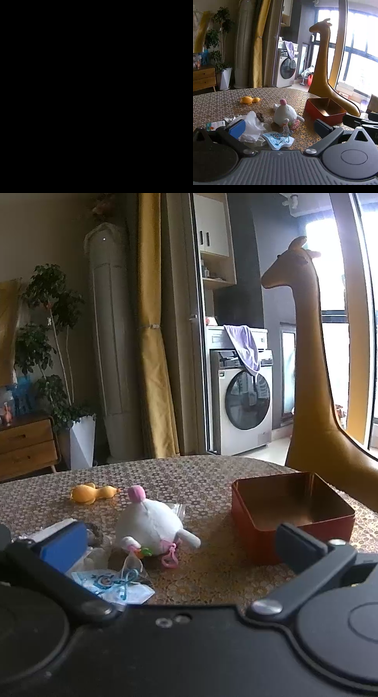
In camera coordinates, the white plush toy at (x=284, y=114) has a depth of 40.7 centimetres.
The distance from the camera to the yellow duck toy at (x=249, y=99) minus the distance to the spot at (x=250, y=129) comes out to 23.4 centimetres.
From the camera's viewpoint, the farther of the spot at (x=365, y=94) and the spot at (x=246, y=43) is the spot at (x=365, y=94).
